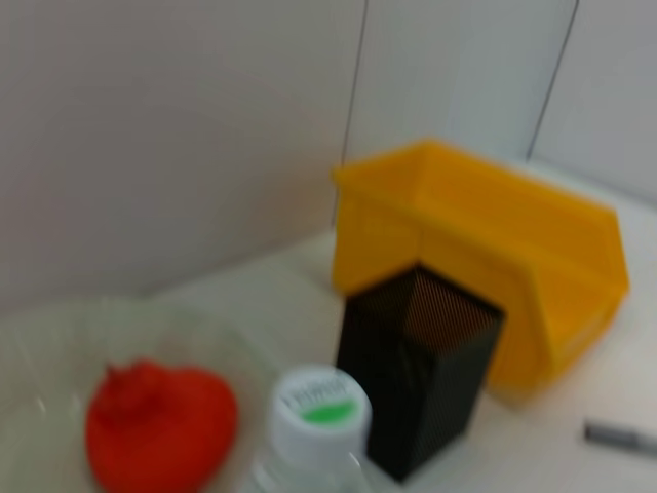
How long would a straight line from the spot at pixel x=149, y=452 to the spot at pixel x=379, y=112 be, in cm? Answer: 41.2cm.
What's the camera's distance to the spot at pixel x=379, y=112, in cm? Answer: 62.9cm.
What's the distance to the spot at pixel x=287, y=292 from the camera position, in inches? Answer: 21.9in.
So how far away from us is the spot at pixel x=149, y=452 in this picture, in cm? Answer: 33.3cm.
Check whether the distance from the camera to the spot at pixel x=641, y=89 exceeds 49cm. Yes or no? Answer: Yes.
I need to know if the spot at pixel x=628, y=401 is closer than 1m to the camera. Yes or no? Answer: Yes.
